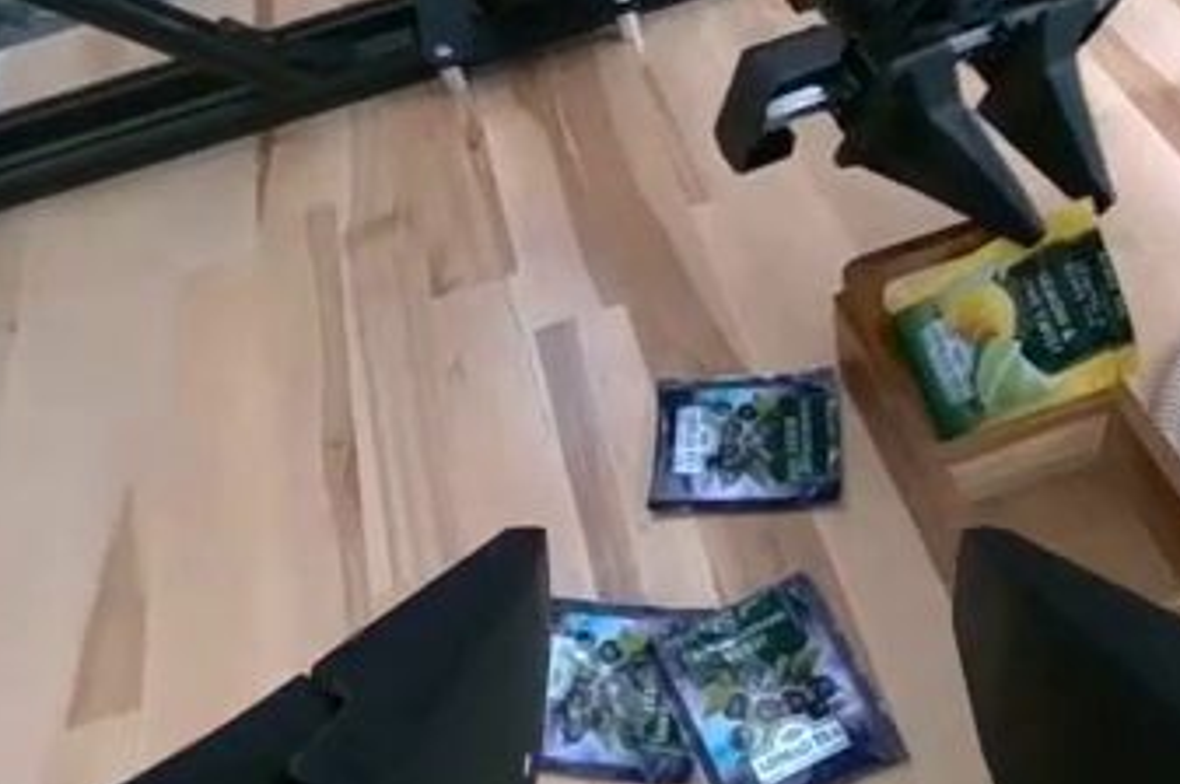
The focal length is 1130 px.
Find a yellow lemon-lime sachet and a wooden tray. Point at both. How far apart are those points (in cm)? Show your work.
Yellow lemon-lime sachet: pixel (1013, 327), depth ≈ 40.7 cm
Wooden tray: pixel (1069, 477), depth ≈ 41.4 cm
Gap in the image plane ≈ 5.9 cm
Depth gap = 41.4 − 40.7 = 0.7 cm
Distance = √(gap in the image plane² + depth gap²) = √(5.9² + 0.7²) = 5.9 cm
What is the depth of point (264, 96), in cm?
66.2
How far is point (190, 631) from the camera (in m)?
0.453
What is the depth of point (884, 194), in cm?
54.1
